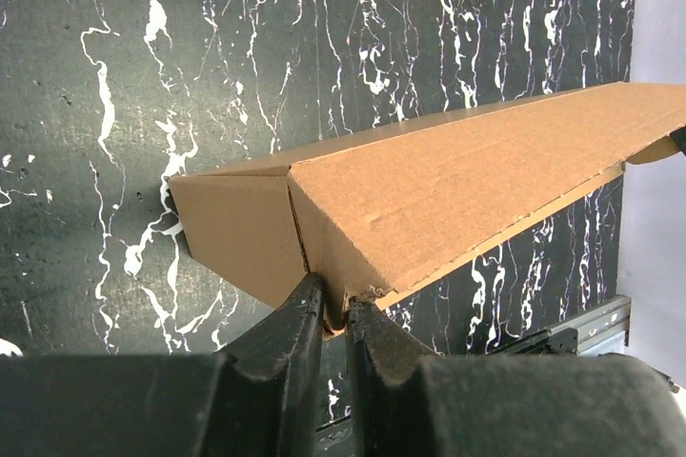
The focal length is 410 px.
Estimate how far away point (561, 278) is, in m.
0.608
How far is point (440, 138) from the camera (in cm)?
17.4
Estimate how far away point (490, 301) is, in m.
0.514
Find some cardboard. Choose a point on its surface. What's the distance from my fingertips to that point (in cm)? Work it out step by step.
Where the fingertips would meet: pixel (331, 281), depth ~ 14.9 cm
Cardboard: pixel (374, 207), depth ~ 12.8 cm
Forward = object depth - fingertip depth = 12.8 - 14.9 = -2.1 cm
Right of the fingertips ~ 1.4 cm
Down from the fingertips ~ -2.6 cm
Distance = sqrt(forward**2 + right**2 + down**2) = sqrt((-2.1)**2 + 1.4**2 + (-2.6)**2) = 3.6 cm
